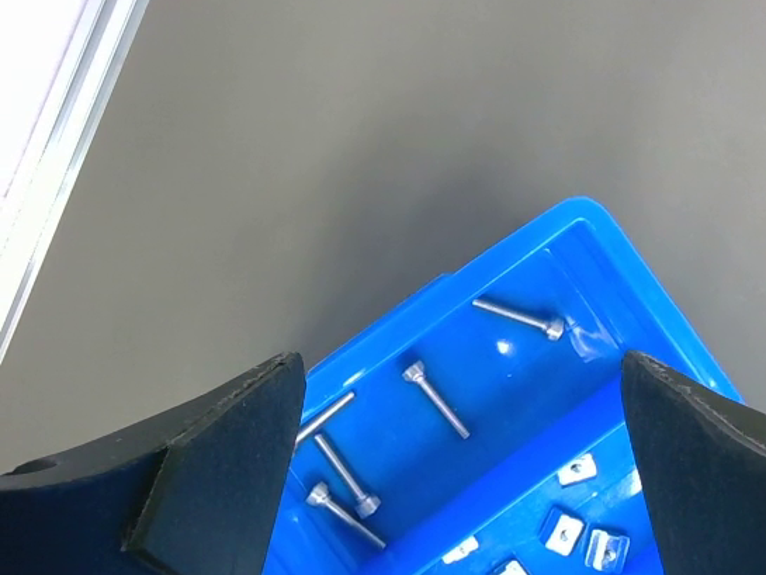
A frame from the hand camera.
<question>Suppose the picture is rotated 270 degrees clockwise. Is the blue tray at (539, 399) then in the top or bottom half?</question>
<answer>top</answer>
<question>Pulling the blue tray at (539, 399) toward the side edge of the photo it's closest to: right or left?</question>
<answer>right</answer>
